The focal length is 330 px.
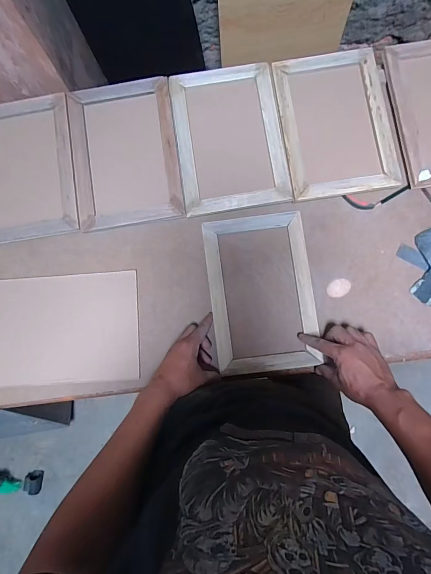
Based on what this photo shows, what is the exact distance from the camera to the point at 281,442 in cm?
36.7

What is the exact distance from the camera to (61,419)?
1.245 meters

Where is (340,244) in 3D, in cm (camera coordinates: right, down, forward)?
(24.4, -8.3, 64.3)

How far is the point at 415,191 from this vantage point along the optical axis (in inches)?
25.05

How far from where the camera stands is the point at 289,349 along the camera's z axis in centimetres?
61.6

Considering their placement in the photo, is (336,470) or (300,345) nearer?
(336,470)

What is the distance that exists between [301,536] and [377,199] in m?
0.586

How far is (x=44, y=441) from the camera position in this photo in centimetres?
132.7

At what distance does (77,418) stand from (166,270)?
3.375ft

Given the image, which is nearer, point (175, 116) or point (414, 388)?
point (175, 116)

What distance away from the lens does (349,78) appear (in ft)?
2.190

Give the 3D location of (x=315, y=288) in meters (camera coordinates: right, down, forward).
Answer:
(0.192, 0.003, 0.632)

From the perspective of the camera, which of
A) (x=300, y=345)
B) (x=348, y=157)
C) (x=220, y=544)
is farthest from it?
(x=348, y=157)

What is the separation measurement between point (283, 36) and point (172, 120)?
0.485m

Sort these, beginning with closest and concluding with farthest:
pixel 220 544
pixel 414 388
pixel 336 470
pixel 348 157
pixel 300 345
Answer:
1. pixel 220 544
2. pixel 336 470
3. pixel 300 345
4. pixel 348 157
5. pixel 414 388

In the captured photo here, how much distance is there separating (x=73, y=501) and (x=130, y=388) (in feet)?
0.846

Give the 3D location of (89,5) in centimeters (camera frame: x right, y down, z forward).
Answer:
(-28.4, -63.9, 74.6)

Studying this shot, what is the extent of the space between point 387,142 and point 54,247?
0.685 metres

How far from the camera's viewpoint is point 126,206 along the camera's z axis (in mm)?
652

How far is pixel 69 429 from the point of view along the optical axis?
1.353 m

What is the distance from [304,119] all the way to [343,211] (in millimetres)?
213

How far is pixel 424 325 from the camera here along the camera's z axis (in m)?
0.615

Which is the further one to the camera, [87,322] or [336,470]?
[87,322]
